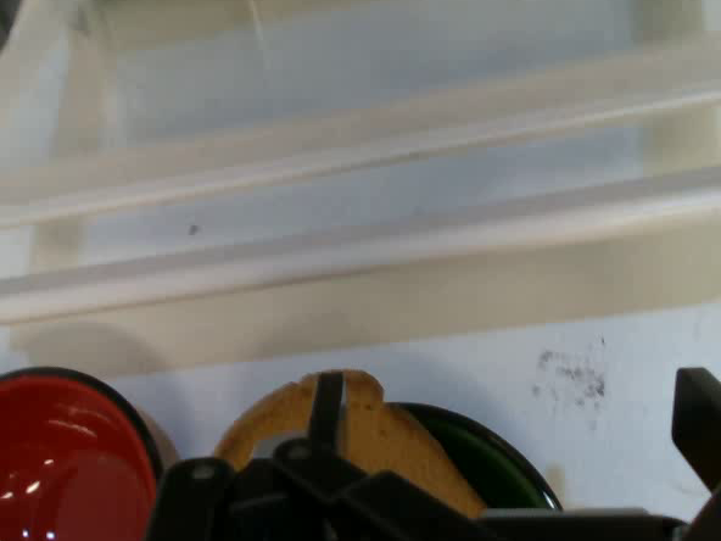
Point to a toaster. I can't spot any toaster.
At which pixel can you see a red bowl, and how far away, in centimeters? x=48, y=466, 42.5 cm
The spot at pixel x=82, y=304 — depth? The depth is 32.9 cm.
From the camera's point of view, is the spot at pixel x=77, y=401 or the spot at pixel x=250, y=49 farther away? The spot at pixel x=250, y=49 is farther.
Is the green bowl at x=503, y=466 more distant from the camera than 20 cm? Reply YES or NO. YES
